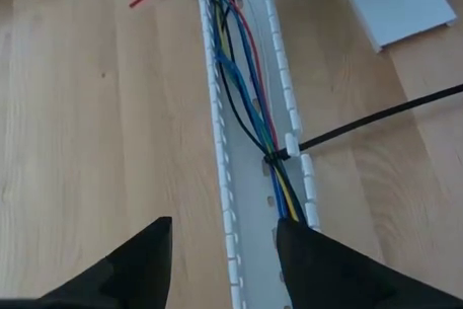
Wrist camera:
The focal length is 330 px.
From the camera, which is not to the left of the other, the ziptie at (398, 109) or the white slotted channel at (225, 192)?

the ziptie

Viewing the camera frame correctly, on which side of the gripper is the ziptie at (398, 109), left or right?

right

